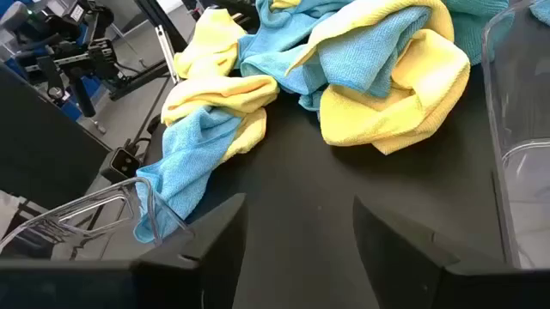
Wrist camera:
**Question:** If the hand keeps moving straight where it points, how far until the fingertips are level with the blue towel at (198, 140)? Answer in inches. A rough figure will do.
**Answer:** approx. 8 inches

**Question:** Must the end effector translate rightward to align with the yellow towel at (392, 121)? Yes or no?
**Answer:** yes

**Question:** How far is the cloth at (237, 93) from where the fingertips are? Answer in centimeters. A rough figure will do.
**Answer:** approx. 28 centimeters

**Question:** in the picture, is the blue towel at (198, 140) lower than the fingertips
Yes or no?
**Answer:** no

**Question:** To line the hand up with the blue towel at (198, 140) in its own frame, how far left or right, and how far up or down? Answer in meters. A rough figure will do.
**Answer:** left by 0.10 meters and down by 0.04 meters

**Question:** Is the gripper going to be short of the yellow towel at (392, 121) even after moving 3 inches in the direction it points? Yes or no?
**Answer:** yes

